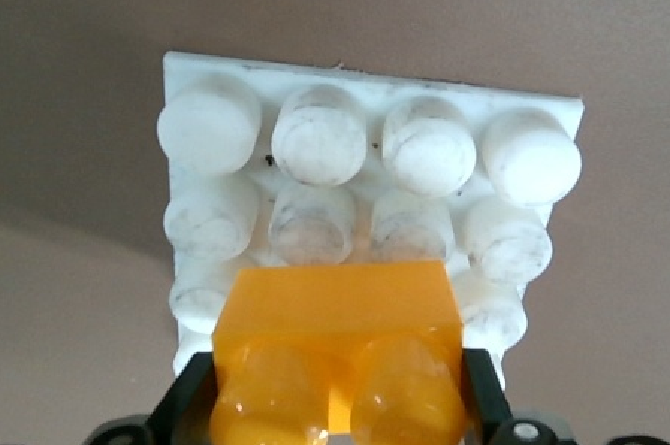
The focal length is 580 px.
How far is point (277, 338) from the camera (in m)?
0.147
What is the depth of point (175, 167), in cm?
19.0
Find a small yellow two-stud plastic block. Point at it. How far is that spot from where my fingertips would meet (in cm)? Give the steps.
Where the fingertips would meet: pixel (342, 374), depth ≈ 16.4 cm
Small yellow two-stud plastic block: pixel (325, 350), depth ≈ 14.7 cm
Forward = object depth - fingertip depth = 14.7 - 16.4 = -1.7 cm
Right of the fingertips ≈ -0.3 cm
Down from the fingertips ≈ -1.3 cm
Straight-line distance = sqrt(forward^2 + right^2 + down^2) = sqrt((-1.7)^2 + (-0.3)^2 + (-1.3)^2) = 2.2 cm
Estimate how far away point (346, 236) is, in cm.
18.3
